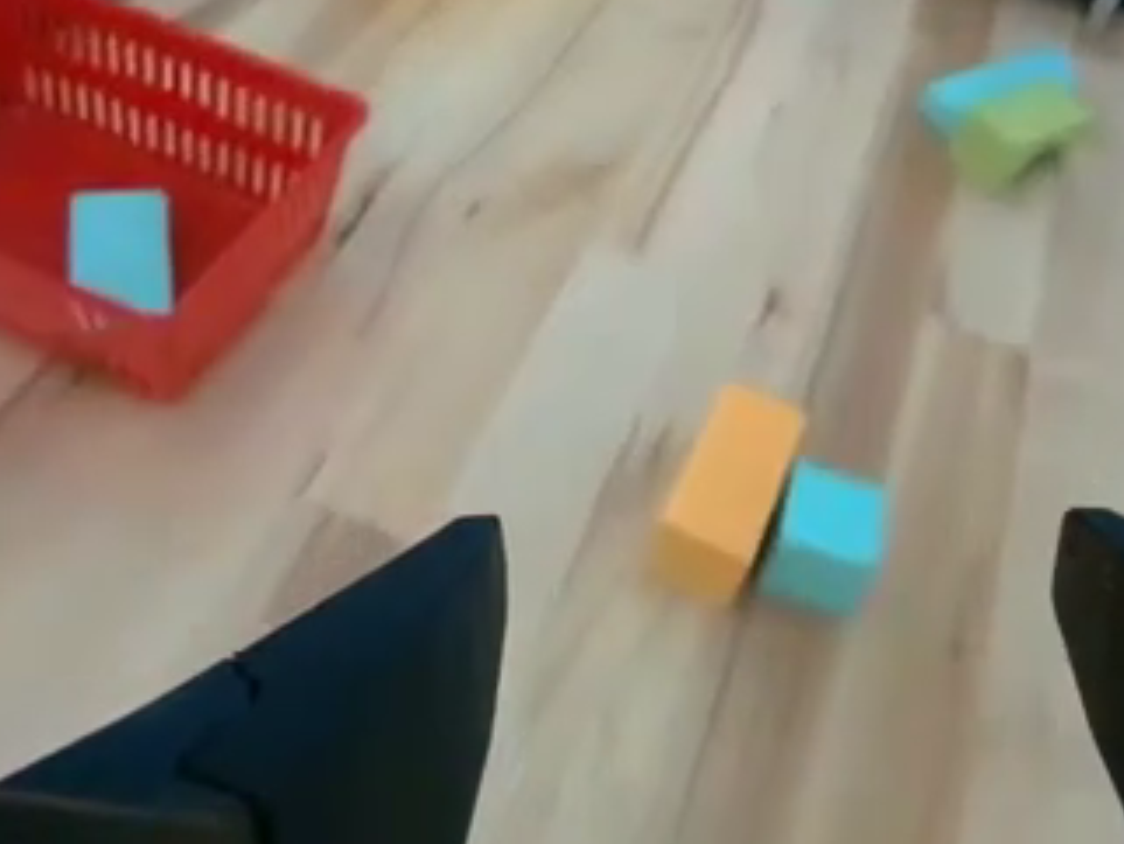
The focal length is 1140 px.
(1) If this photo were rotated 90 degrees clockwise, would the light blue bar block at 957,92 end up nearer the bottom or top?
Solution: bottom
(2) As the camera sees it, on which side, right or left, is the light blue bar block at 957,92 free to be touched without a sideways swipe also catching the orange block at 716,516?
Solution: right
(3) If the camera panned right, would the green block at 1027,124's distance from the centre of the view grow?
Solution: no
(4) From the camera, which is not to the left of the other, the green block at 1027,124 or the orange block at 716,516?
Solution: the green block
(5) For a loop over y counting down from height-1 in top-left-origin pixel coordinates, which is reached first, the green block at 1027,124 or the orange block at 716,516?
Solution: the orange block
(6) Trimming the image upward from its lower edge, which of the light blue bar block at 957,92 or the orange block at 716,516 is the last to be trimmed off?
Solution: the light blue bar block
